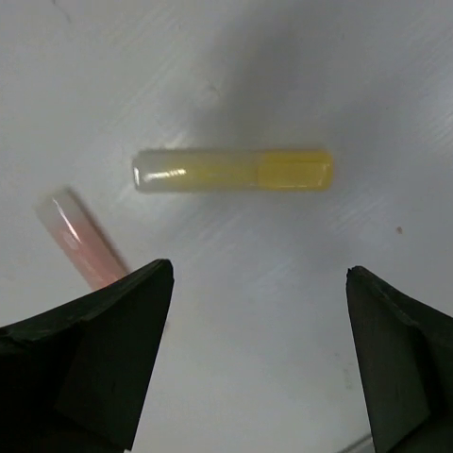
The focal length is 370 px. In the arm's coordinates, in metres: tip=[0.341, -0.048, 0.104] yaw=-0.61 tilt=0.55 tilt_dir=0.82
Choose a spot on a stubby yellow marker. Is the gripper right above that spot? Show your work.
Stubby yellow marker: at (232, 170)
Spot straight below the gripper: (251, 207)
Gap right in the picture ≈ -0.011 m
Gap up in the picture ≈ 0.025 m
Picture right, in the arm's axes = (cos(yaw), sin(yaw)) = (cos(-0.61), sin(-0.61)) = (0.820, -0.573)
Picture up, in the arm's axes = (-sin(yaw), cos(yaw)) = (0.573, 0.820)
Move = gap right × picture right + gap up × picture up = -0.011 × (0.820, -0.573) + 0.025 × (0.573, 0.820) = (0.005, 0.027) m
Target = tip + move = (0.341, -0.048) + (0.005, 0.027) = (0.346, -0.021) m
Distance to move = √(0.005² + 0.027²) = 0.027 m
Lined up (within 0.02 m)? 0.027 ≥ 0.02, so no
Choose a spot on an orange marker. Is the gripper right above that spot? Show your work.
Orange marker: at (79, 241)
Spot straight below the gripper: (251, 207)
Gap right in the picture ≈ -0.110 m
Gap up in the picture ≈ -0.019 m
Picture right, in the arm's axes = (cos(yaw), sin(yaw)) = (cos(-0.61), sin(-0.61)) = (0.820, -0.573)
Picture up, in the arm's axes = (-sin(yaw), cos(yaw)) = (0.573, 0.820)
Move = gap right × picture right + gap up × picture up = -0.110 × (0.820, -0.573) + (-0.019) × (0.573, 0.820) = (-0.101, 0.047) m
Target = tip + move = (0.341, -0.048) + (-0.101, 0.047) = (0.240, -0.001) m
Distance to move = √((-0.101)² + 0.047²) = 0.111 m
Lined up (within 0.02 m)? 0.111 ≥ 0.02, so no
